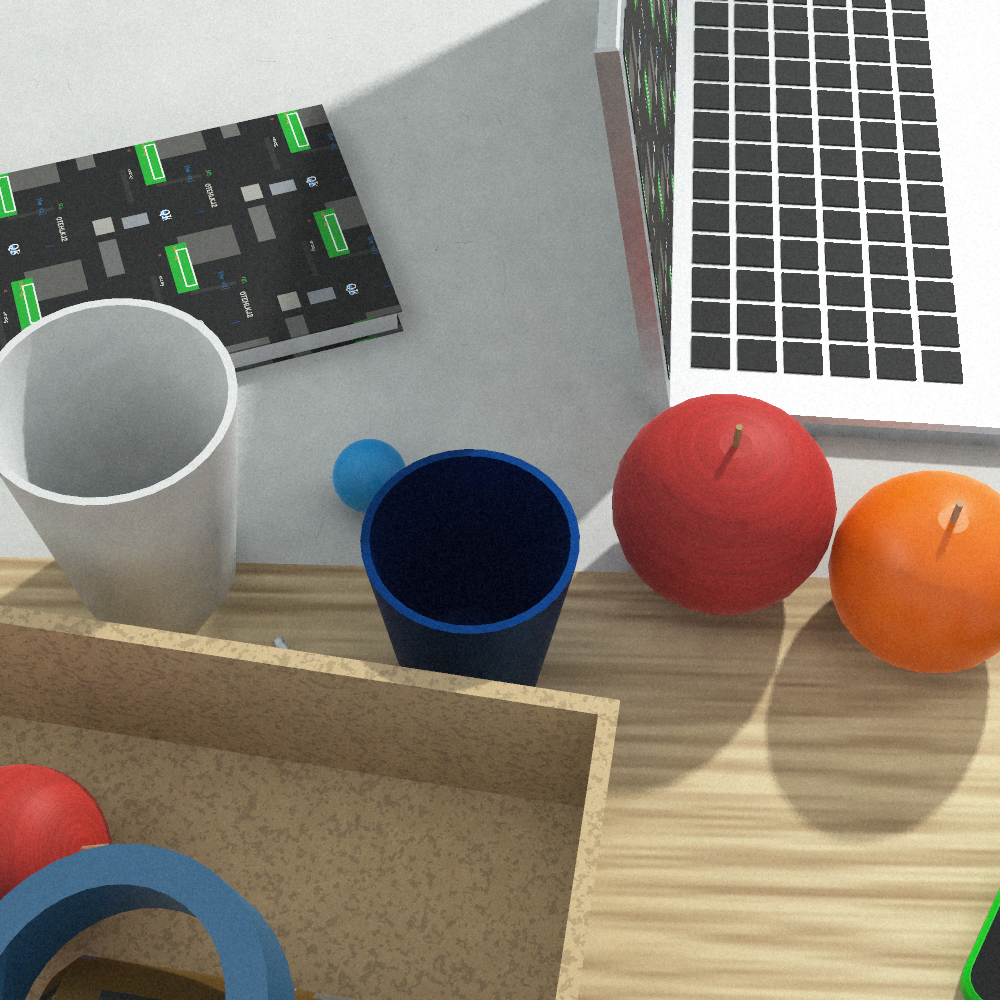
- Straight-line distance, the surface at (43, 974) to the laptop at (813, 206)? (in m)
= 0.448
- Which of these is closer to the viewer: the laptop at (813, 206) or the cup at (471, 563)?
= cup
- Quick one: the surface at (43, 974) or the ball at (364, 471), which is farther out from the camera?
= ball at (364, 471)
- closest to cam between the surface at (648, 425) and the surface at (810, 195)?
= surface at (648, 425)
- Camera-wise, the surface at (874, 396) or the surface at (53, 373), which is closer?
= surface at (53, 373)
